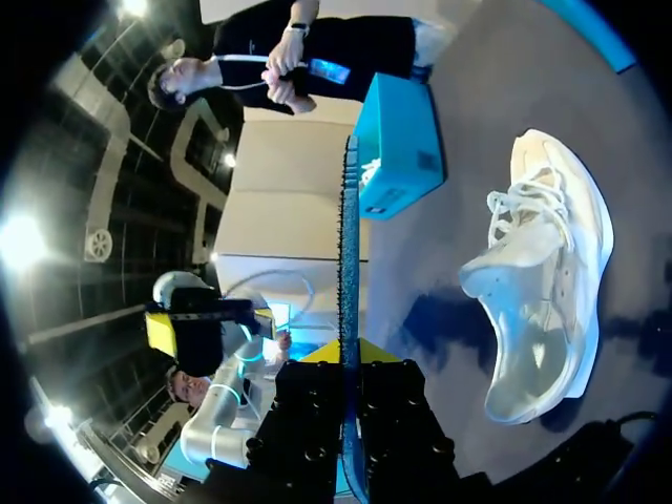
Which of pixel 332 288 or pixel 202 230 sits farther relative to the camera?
pixel 202 230

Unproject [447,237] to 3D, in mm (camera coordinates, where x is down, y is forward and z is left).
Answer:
(-40, 401, -189)

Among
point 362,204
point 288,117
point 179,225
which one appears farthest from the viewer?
point 179,225

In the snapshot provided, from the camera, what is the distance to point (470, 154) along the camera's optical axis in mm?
317

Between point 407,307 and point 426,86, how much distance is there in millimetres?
599

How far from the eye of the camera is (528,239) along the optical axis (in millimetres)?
100

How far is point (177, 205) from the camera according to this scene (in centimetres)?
369.5

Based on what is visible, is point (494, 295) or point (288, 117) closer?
point (494, 295)

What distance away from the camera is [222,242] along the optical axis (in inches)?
67.78

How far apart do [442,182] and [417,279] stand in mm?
239

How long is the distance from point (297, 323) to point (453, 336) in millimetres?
1777

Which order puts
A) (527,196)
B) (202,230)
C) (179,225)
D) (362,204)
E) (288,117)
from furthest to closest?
(202,230)
(179,225)
(288,117)
(362,204)
(527,196)

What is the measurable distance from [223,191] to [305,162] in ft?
13.119

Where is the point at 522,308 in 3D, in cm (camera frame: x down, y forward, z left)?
(4.7, 15.7, -16.0)

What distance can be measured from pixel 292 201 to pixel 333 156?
2.007 ft

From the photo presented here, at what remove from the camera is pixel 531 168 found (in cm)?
14.3

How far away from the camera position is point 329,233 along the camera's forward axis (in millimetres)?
1928

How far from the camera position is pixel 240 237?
1766mm

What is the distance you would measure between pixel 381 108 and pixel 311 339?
1.967 metres

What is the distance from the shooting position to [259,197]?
6.352 feet

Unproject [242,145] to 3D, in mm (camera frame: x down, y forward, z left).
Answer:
(-1194, 1916, 1153)

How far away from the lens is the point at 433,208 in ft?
1.493

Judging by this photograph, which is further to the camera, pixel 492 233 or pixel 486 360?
pixel 486 360
